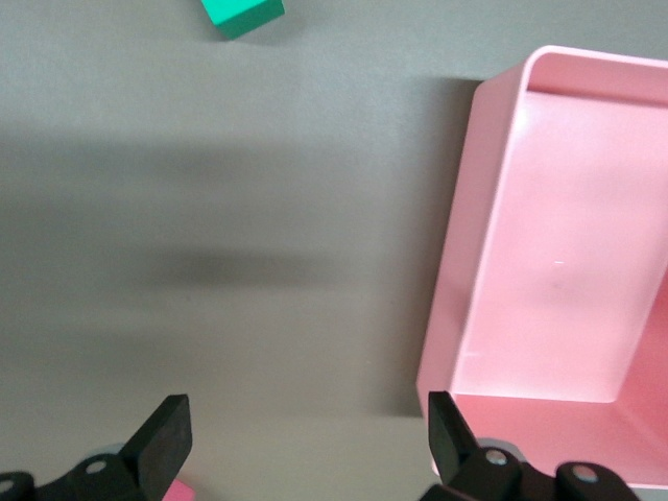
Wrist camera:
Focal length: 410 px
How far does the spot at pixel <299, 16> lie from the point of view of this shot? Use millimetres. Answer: 308 millimeters
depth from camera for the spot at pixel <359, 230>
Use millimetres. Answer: 363 millimeters
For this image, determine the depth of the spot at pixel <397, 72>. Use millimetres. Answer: 324 millimeters
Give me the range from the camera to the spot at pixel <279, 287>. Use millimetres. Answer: 377 millimeters
